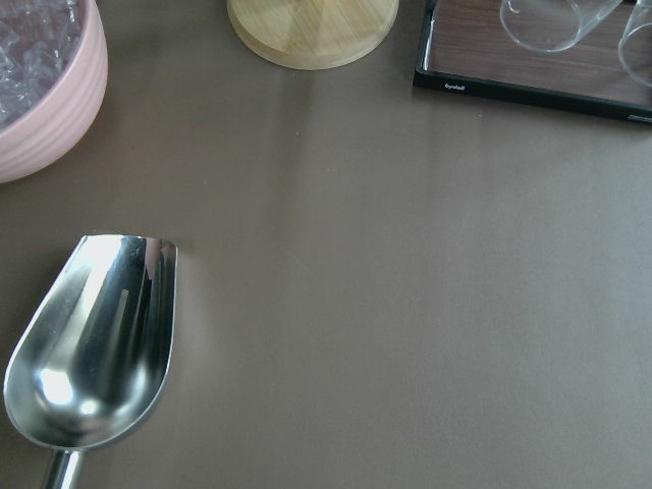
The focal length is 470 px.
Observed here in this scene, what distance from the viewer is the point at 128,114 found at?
1.256 ft

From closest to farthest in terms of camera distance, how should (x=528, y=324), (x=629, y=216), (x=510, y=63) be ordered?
1. (x=528, y=324)
2. (x=629, y=216)
3. (x=510, y=63)

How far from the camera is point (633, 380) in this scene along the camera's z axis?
0.32m

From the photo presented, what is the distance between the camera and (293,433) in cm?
30.8

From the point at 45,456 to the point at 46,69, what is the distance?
0.878ft

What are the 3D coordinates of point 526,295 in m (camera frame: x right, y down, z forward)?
(0.142, 0.038, 0.336)

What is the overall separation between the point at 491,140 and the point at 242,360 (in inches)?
10.00

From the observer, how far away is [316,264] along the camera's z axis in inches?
13.53

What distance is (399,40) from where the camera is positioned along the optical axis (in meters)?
0.41

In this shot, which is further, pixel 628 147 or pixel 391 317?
pixel 628 147

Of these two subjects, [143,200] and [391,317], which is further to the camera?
[143,200]

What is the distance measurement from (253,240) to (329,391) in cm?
12.1

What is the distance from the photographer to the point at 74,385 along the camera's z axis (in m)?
0.29

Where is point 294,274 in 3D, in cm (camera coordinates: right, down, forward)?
(-2.3, 2.3, 34.2)

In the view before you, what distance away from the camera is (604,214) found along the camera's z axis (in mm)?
355

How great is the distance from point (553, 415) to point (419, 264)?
132mm

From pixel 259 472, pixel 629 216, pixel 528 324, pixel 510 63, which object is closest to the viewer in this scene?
pixel 259 472

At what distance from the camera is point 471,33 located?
0.40 meters

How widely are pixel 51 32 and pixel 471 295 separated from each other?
0.37 metres

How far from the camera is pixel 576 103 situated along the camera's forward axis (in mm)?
375

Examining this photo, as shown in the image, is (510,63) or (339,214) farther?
(510,63)

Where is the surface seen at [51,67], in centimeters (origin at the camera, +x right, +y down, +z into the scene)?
(-20.1, -12.8, 34.3)

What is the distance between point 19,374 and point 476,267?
30.5 cm
